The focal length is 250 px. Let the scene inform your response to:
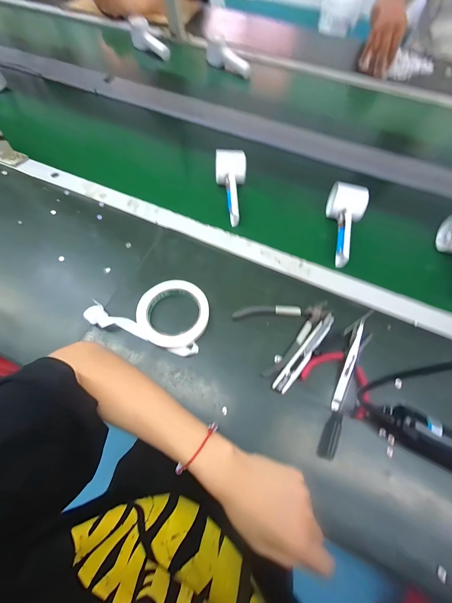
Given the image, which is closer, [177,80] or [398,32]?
[398,32]

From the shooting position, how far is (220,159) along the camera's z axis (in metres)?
0.500

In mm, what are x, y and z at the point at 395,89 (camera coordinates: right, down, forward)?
(473, -593, 711)

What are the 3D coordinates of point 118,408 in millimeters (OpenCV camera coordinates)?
(-116, 116, 275)

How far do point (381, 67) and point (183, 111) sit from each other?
0.583 meters

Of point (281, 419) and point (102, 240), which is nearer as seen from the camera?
point (281, 419)

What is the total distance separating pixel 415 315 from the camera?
391 mm

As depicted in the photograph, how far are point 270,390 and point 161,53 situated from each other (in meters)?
0.984

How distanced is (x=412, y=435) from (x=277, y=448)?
157mm

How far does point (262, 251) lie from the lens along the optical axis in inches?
17.63

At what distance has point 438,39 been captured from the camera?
0.838 meters

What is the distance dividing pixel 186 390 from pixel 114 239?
294 millimetres

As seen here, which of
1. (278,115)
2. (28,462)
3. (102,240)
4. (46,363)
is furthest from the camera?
(278,115)

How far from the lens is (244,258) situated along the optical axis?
444 millimetres

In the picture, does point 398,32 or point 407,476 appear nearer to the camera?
point 407,476

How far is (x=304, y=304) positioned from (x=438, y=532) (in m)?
0.303

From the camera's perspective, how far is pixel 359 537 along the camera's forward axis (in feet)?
0.964

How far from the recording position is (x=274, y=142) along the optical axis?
0.876 m

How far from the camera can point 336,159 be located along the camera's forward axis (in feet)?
2.690

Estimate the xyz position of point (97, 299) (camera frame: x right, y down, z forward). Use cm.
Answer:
(-20.1, -0.3, 39.9)

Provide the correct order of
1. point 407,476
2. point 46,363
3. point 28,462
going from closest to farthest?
point 28,462 → point 46,363 → point 407,476

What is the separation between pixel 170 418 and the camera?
0.287 meters

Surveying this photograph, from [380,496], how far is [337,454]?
61 mm
